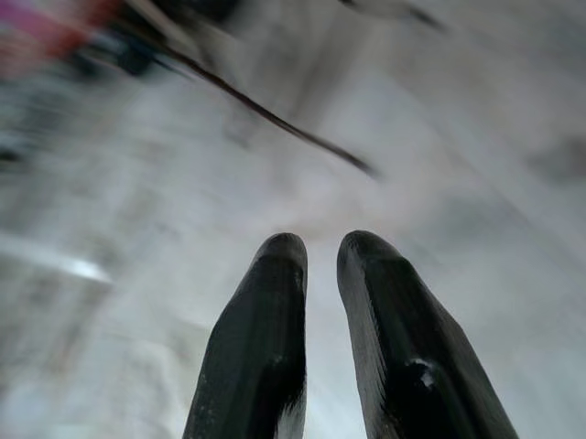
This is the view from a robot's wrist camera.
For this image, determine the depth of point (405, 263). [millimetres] 83 mm
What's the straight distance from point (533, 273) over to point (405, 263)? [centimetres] 85.9 cm
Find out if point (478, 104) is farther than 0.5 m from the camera yes
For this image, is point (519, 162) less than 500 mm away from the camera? no
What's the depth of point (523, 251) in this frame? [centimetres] 79.9 cm
